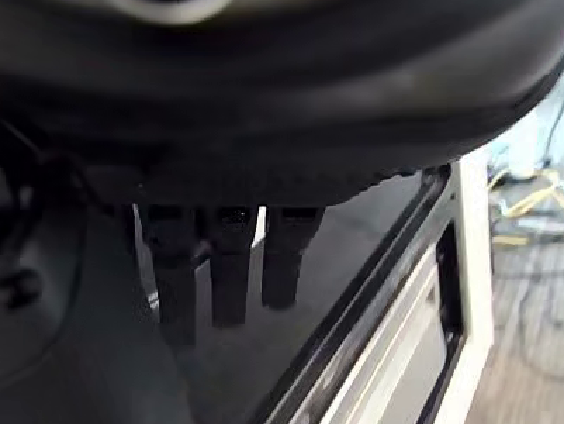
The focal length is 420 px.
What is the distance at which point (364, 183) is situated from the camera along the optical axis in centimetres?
7.6

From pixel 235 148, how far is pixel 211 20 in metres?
0.018

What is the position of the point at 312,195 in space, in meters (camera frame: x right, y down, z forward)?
(0.005, -0.003, 0.076)

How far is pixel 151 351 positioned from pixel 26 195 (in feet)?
0.108

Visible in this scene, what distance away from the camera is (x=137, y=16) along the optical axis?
4.8 centimetres

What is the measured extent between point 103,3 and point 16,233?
0.028m

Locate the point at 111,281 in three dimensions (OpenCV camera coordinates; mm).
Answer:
(-25, 10, 59)

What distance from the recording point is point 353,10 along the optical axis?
5.2 centimetres

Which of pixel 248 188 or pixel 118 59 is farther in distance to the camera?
pixel 248 188

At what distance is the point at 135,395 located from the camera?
63 mm

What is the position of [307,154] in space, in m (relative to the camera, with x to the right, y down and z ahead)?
(0.004, -0.009, 0.066)

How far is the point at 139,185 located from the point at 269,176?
21mm

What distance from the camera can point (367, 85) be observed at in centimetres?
5.9

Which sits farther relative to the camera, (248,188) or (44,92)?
(248,188)

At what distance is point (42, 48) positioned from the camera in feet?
0.154

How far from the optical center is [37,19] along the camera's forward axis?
0.149 ft

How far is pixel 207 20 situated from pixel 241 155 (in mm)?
20

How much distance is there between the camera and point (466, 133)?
0.069m

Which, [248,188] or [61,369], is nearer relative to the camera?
[61,369]

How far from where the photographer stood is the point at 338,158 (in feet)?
0.221

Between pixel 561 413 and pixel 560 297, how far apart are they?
0.323 meters
